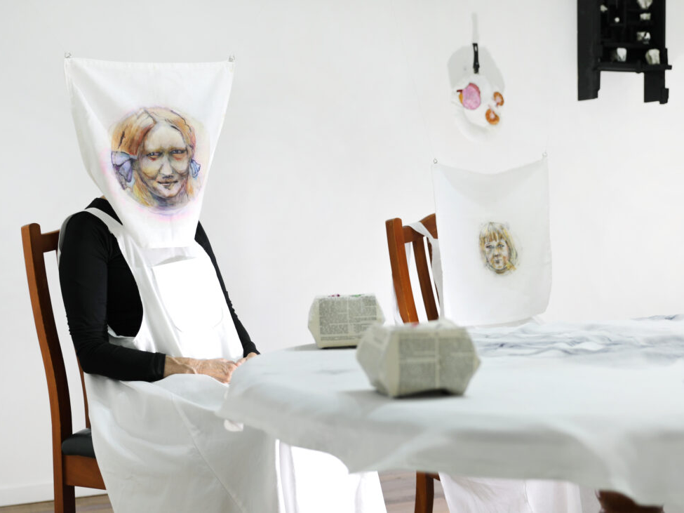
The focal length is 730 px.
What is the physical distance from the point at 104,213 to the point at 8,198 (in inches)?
31.7

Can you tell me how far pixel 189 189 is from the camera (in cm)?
156

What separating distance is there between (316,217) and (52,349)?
3.96ft

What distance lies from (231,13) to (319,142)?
487mm

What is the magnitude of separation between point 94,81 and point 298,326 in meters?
1.14

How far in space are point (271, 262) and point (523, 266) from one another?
2.63 ft

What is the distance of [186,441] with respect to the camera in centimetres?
120

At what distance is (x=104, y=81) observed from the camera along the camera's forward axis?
58.9 inches

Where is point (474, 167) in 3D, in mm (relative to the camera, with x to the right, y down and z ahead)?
(471, -317, 2604)

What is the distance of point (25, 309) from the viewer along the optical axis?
2.13m

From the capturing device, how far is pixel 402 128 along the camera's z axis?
251 cm

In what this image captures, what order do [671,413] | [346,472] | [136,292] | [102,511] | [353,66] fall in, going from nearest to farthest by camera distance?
[671,413] < [346,472] < [136,292] < [102,511] < [353,66]

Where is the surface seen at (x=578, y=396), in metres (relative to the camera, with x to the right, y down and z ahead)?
(0.20, 0.12, 0.61)

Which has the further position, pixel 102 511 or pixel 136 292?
pixel 102 511

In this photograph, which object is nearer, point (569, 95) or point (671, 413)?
point (671, 413)

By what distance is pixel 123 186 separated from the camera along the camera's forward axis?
1.47 meters

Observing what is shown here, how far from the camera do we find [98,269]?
4.53 ft

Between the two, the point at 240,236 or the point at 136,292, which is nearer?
the point at 136,292

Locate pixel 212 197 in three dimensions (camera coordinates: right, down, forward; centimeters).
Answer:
(-41, -19, 230)

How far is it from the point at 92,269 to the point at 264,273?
1009mm

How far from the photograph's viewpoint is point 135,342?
1.39 metres

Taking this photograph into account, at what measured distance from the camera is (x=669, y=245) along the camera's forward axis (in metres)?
2.87

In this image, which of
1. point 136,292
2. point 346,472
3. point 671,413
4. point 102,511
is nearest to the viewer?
point 671,413
